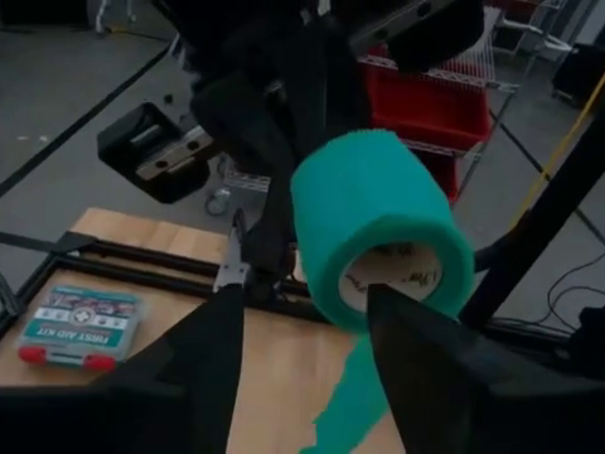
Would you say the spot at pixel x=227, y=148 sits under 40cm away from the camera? Yes.
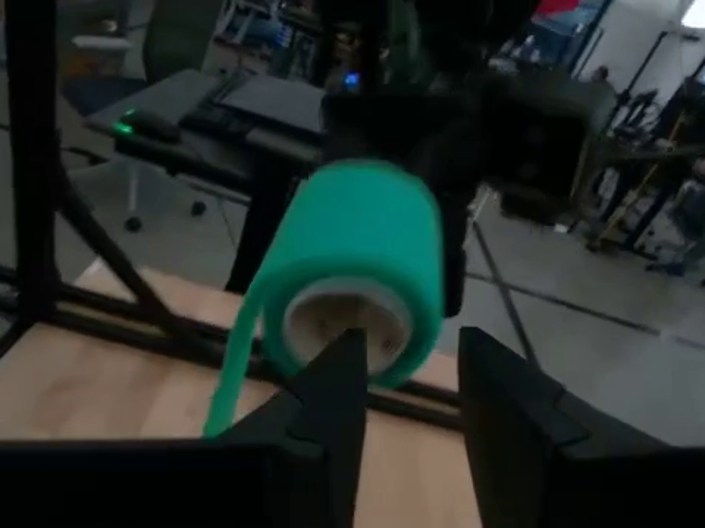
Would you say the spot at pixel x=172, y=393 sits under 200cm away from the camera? Yes.
